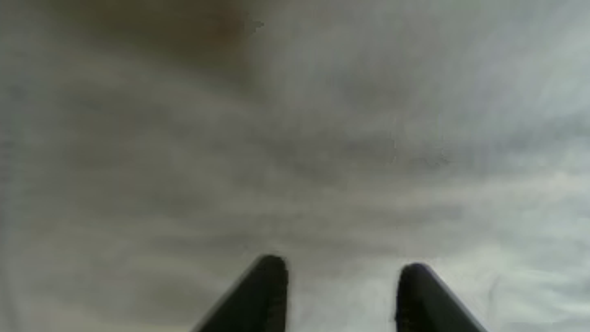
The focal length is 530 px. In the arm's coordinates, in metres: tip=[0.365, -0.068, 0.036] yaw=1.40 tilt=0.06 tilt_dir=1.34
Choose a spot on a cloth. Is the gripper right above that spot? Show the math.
Cloth: pixel (361, 38)
Spot straight below the gripper: (332, 161)
Offset right in the picture: about 0.007 m
Offset up in the picture: about 0.033 m
Picture right, in the arm's axes = (cos(yaw), sin(yaw)) = (cos(1.40), sin(1.40)) = (0.170, 0.985)
Picture up, in the arm's axes = (-sin(yaw), cos(yaw)) = (-0.985, 0.170)
Move = offset right * picture right + offset up * picture up = 0.007 * (0.170, 0.985) + 0.033 * (-0.985, 0.170) = (-0.031, 0.013) m
Goal = tip + move = (0.365, -0.068) + (-0.031, 0.013) = (0.334, -0.055) m
Distance to move = sqrt((-0.031)^2 + 0.013^2) = 0.034 m
Lined up (within 0.02 m)? 0.034 >= 0.02, so no
